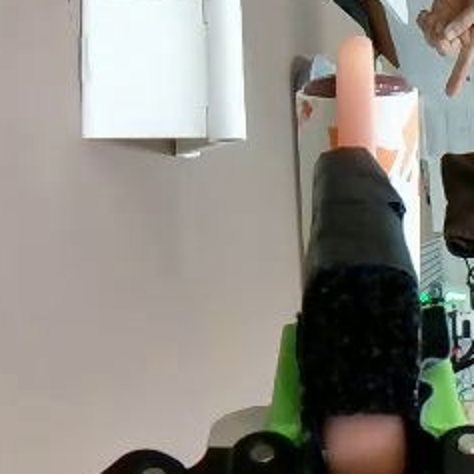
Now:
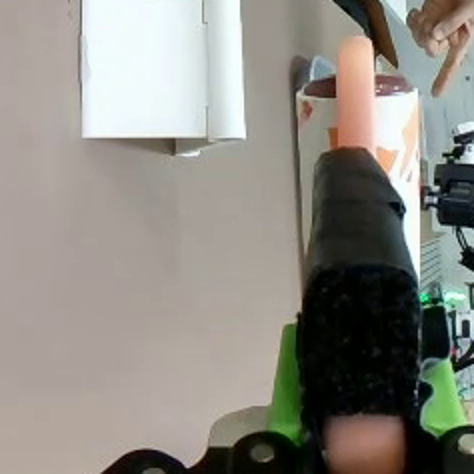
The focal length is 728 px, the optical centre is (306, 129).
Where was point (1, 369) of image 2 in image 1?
out of view
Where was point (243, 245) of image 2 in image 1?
[241, 244]
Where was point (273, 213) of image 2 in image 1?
[272, 211]
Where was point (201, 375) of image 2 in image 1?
[199, 376]
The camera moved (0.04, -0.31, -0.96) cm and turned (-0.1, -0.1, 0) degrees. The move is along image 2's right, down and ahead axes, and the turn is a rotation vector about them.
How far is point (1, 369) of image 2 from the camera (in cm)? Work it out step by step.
In image 1: out of view, so can't triangulate
Estimated depth ≈ 36.0 cm
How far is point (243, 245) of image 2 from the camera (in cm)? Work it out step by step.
In image 1: (241, 244)
Lens distortion: small
With the camera's turn undone = (241, 244) rotated by (0.1, 0.1, 0) degrees = (242, 243)
Disparity in y = 243 - 245 = -2 px, too small to triangulate
Estimated depth ≈ 69.9 cm
